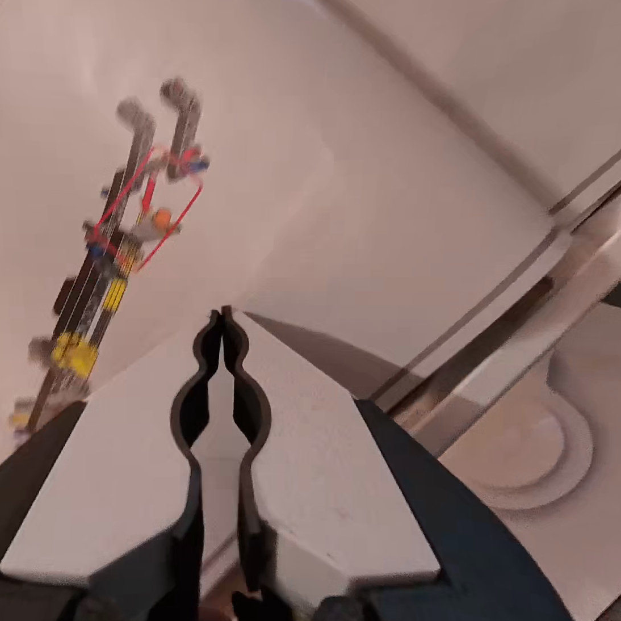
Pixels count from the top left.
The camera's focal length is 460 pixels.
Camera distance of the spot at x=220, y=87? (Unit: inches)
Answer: ~5.6 in
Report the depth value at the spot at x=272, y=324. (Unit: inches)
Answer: ~5.5 in
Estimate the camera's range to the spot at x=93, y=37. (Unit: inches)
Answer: ~5.6 in
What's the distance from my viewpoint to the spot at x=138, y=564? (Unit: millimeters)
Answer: ~59 mm
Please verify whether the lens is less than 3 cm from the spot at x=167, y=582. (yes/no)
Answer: No
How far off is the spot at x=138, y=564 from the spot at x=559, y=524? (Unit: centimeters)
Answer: ~27.2 cm
